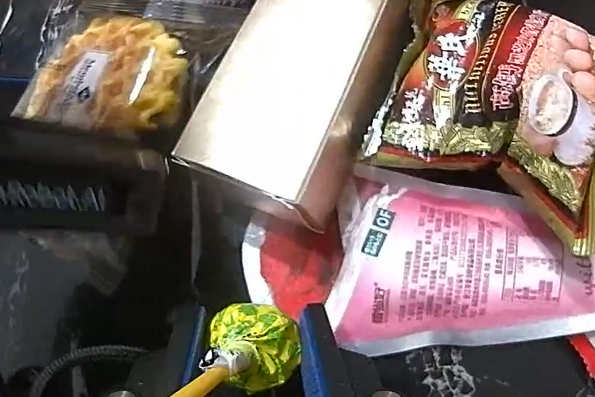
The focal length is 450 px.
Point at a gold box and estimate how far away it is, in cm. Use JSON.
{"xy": [297, 85], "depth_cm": 12.9}
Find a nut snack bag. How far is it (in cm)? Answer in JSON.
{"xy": [509, 92], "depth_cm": 10.6}
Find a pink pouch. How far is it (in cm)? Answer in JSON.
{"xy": [471, 273], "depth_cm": 12.3}
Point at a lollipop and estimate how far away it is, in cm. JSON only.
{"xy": [256, 345], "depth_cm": 10.5}
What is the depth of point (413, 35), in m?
0.15
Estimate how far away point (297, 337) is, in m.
0.11
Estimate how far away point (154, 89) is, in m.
0.15
